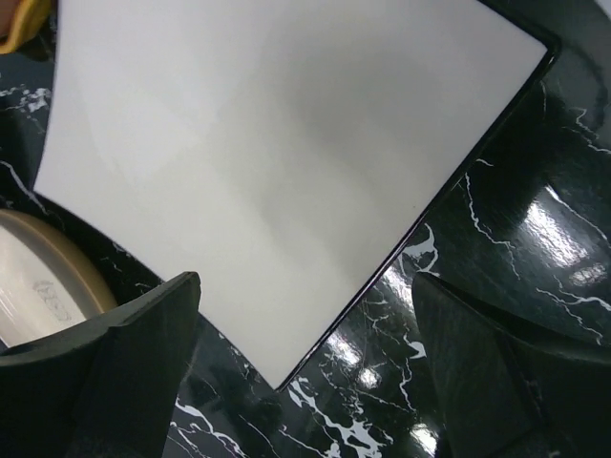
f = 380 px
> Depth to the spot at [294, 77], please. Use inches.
7.1 inches
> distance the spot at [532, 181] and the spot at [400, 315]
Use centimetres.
9.8 centimetres
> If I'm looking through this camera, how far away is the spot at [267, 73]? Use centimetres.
18.4 centimetres
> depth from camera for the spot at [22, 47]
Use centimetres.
25.2 centimetres
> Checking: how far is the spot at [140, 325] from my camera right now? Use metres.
0.097 metres
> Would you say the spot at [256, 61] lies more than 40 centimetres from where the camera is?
no
